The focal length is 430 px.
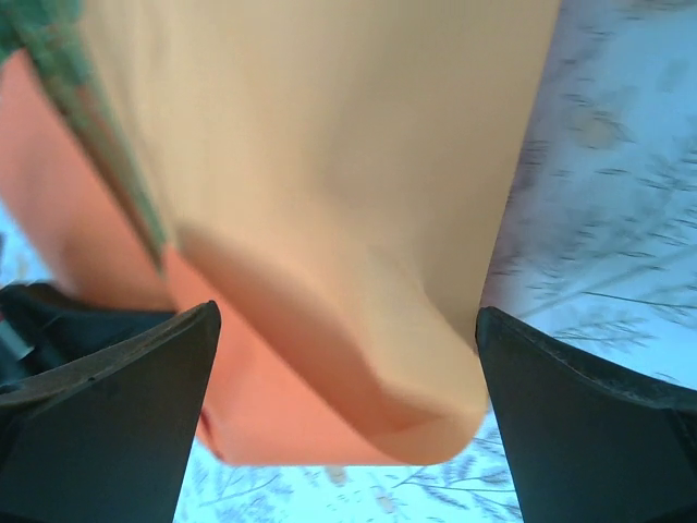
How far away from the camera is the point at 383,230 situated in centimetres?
20.2

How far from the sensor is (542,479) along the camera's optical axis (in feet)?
0.33

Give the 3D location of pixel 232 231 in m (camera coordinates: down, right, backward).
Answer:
(-0.018, -0.076, -0.275)

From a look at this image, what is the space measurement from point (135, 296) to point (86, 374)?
11.99 inches

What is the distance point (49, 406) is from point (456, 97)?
0.16m

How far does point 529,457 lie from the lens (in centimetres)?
10.7

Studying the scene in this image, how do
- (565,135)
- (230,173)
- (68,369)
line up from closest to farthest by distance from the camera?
(68,369)
(565,135)
(230,173)

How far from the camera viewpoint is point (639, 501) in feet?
0.23

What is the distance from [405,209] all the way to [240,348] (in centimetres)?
15.0

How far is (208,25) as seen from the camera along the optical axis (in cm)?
24.7

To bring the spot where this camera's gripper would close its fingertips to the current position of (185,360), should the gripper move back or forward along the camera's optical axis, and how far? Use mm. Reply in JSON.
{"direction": "back", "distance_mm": 28}

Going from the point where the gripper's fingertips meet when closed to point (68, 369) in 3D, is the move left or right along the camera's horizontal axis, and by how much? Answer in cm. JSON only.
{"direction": "left", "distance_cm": 5.8}

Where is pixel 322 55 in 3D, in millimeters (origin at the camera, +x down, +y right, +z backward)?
(-97, -13, -202)

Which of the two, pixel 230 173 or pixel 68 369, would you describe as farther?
pixel 230 173

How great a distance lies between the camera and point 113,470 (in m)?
0.09

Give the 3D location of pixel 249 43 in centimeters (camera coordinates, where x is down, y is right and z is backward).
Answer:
(-11.7, -5.4, -23.0)

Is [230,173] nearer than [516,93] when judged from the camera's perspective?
No

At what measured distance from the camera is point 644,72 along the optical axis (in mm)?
132

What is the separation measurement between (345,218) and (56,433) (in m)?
0.16

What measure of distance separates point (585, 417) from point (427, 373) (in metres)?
0.12

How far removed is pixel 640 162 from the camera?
0.14m

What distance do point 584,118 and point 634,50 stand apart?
2.3cm

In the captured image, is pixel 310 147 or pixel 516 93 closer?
pixel 516 93

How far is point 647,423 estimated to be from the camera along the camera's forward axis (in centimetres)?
6.4

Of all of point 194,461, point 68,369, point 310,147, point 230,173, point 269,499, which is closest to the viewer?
point 68,369

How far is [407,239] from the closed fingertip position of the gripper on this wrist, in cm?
6.1

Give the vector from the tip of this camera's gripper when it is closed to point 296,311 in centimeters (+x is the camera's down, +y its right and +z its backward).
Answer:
(1.1, -3.0, -10.3)
